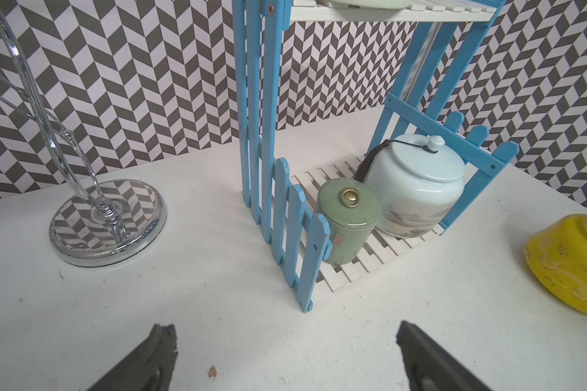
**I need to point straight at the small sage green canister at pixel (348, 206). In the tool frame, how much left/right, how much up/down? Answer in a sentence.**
The gripper should go 3.6in to the right and 2.0in down.

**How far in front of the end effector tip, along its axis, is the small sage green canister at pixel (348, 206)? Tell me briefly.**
About 7.6in.

